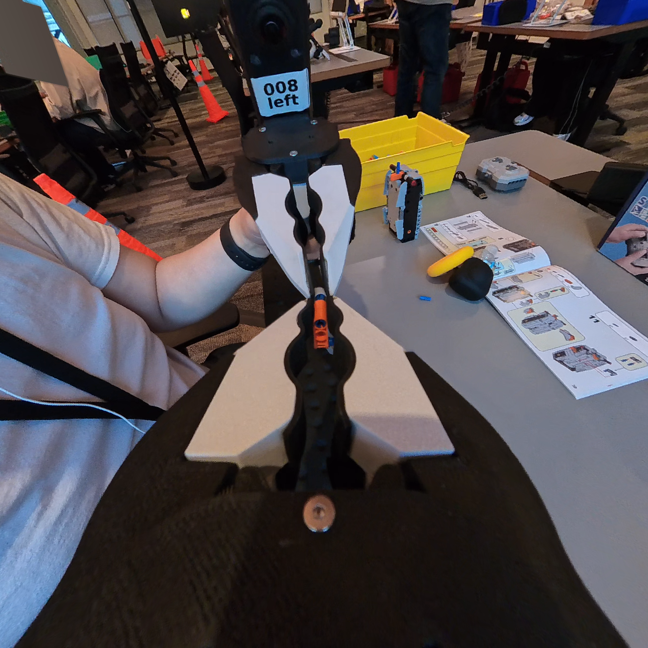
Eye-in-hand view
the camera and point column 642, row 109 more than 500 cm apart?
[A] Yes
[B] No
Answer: [B] No
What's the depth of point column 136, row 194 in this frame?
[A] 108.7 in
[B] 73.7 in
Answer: [A] 108.7 in
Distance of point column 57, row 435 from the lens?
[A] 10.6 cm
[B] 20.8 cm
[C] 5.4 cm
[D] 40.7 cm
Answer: [B] 20.8 cm
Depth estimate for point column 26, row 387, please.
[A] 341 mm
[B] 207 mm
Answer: [B] 207 mm
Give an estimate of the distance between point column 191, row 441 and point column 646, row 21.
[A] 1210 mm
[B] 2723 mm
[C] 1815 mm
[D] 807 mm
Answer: [B] 2723 mm
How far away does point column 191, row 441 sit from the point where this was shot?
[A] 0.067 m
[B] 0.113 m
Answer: [A] 0.067 m
